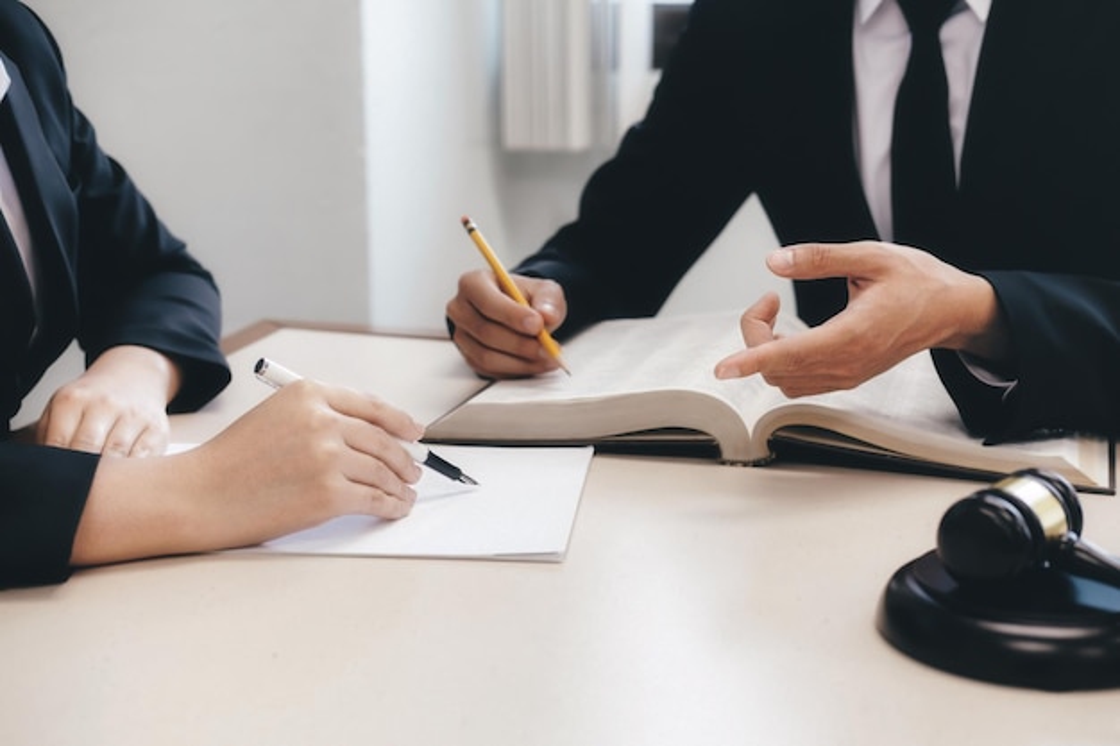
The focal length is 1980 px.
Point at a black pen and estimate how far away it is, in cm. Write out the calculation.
Location: (412, 448)
Endpoints: (256, 364), (476, 483)
Apparent size = √((476 − 256)² + (483 − 364)²) = 250 px
Physical size ≈ 14.0 cm
Depth = focal length × physical size ÷ apparent size = 1980 × 14.0 ÷ 250 = 110.9 cm
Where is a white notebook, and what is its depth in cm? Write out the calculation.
Location: (467, 514)
Endpoints: (238, 550), (582, 485)
Apparent size = √((582 − 238)² + (550 − 485)²) = 350 px
Physical size ≈ 18.9 cm
Depth = focal length × physical size ÷ apparent size = 1980 × 18.9 ÷ 350 = 106.9 cm
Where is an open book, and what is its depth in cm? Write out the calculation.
Location: (743, 410)
Endpoints: (437, 421), (1108, 448)
Apparent size = √((1108 − 437)² + (448 − 421)²) = 672 px
Physical size ≈ 40.2 cm
Depth = focal length × physical size ÷ apparent size = 1980 × 40.2 ÷ 672 = 118.4 cm
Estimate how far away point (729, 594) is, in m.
0.98
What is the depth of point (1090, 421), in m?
1.18
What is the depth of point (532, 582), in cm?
99.9
